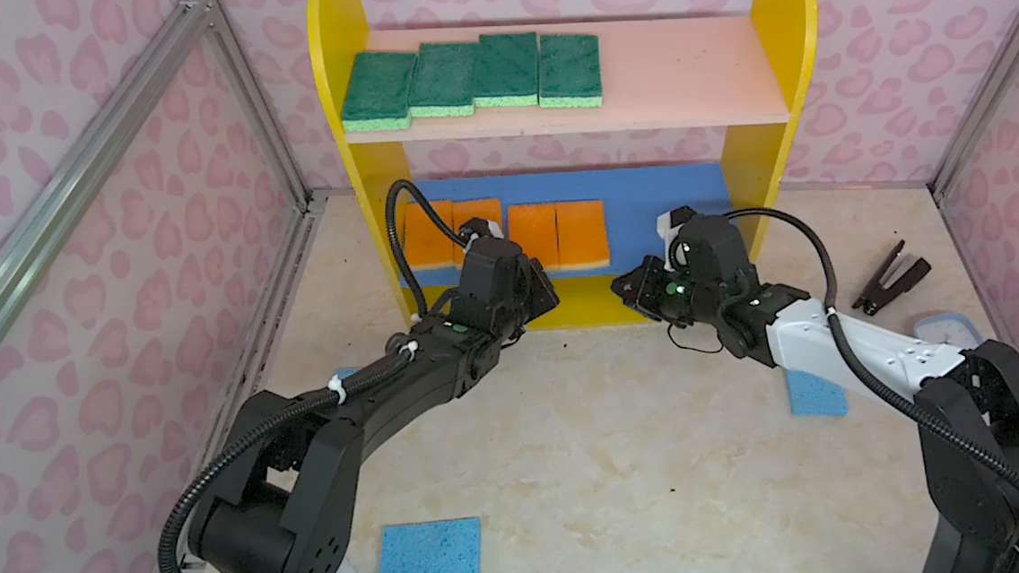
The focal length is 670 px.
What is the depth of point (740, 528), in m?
0.853
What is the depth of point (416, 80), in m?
0.752
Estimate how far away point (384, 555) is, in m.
0.821
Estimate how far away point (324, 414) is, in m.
0.495
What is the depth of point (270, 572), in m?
0.452
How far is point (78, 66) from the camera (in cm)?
75.1
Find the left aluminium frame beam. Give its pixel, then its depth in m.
(155, 66), 0.826 m
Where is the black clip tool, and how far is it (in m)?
(877, 294), 1.050 m
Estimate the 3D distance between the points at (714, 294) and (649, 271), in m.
0.090
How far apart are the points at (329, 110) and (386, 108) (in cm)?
5.7
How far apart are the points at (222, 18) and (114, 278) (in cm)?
41.0
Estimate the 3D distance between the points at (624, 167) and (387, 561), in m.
0.733
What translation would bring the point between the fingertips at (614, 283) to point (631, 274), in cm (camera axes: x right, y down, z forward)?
2.2, -1.3, -3.3
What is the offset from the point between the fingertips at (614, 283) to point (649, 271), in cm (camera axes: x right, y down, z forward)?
3.9, -2.1, -10.2
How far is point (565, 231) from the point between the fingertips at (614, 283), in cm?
11.3
